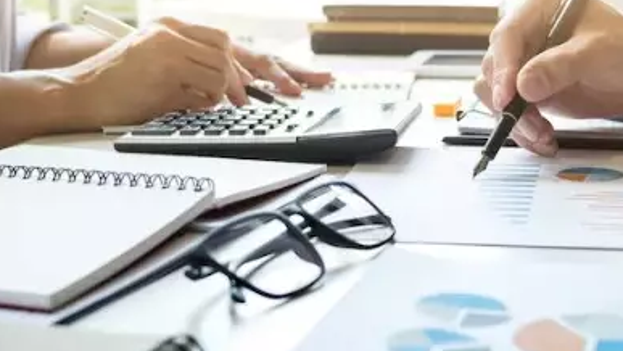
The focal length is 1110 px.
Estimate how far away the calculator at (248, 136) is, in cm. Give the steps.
Edges: (125, 132), (406, 131)
Actual size: about 22.8 cm
Size in pixels = sqrt((406 - 125)^2 + (132 - 131)^2) = 281 px
Distance from the camera = focal length * actual size / size in pixels = 1110 * 22.8 / 281 = 90.1 cm
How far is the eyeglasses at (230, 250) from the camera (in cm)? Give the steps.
Edges: (57, 325), (371, 199)
Actual size: about 18.9 cm
Size in pixels = sqrt((371 - 57)^2 + (325 - 199)^2) = 338 px
Distance from the camera = focal length * actual size / size in pixels = 1110 * 18.9 / 338 = 62.1 cm
